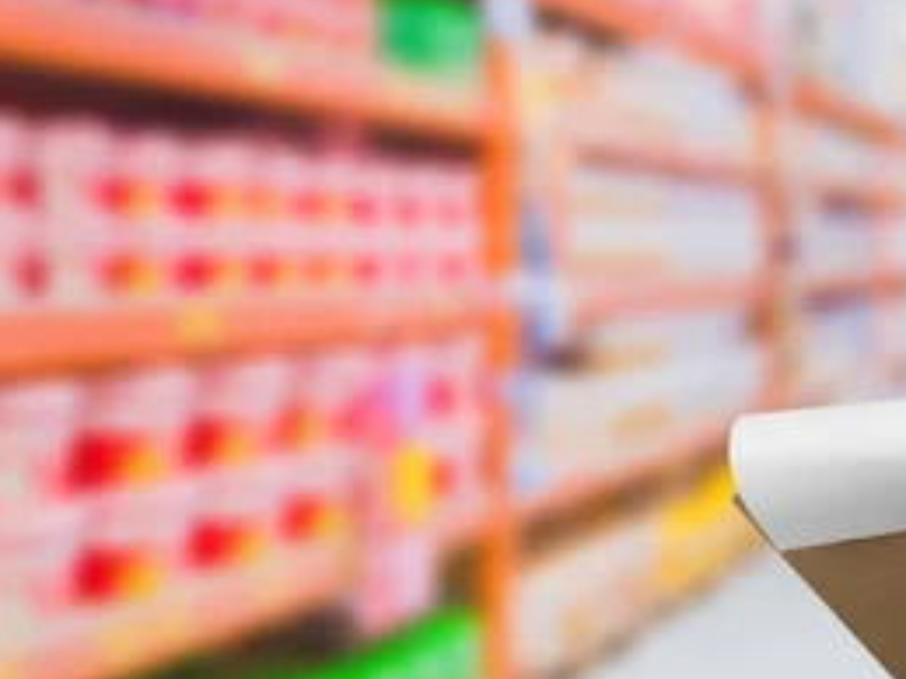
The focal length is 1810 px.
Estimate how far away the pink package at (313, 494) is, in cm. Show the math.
Opposite edges: (317, 446), (317, 540)
True span ≈ 16.2 cm
Apparent span = 540 - 446 = 94 px
Depth = focal length × true span / apparent span = 1810 × 16.2 / 94 = 311.9 cm
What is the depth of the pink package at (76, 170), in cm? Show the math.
Opposite edges: (78, 117), (78, 212)
True span ≈ 13.1 cm
Apparent span = 212 - 117 = 95 px
Depth = focal length × true span / apparent span = 1810 × 13.1 / 95 = 249.6 cm
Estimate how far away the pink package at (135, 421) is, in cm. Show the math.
Opposite edges: (135, 369), (135, 484)
True span ≈ 16.6 cm
Apparent span = 484 - 369 = 115 px
Depth = focal length × true span / apparent span = 1810 × 16.6 / 115 = 261.3 cm
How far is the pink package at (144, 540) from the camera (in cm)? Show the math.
Opposite edges: (132, 485), (132, 600)
True span ≈ 16.6 cm
Apparent span = 600 - 485 = 115 px
Depth = focal length × true span / apparent span = 1810 × 16.6 / 115 = 261.3 cm
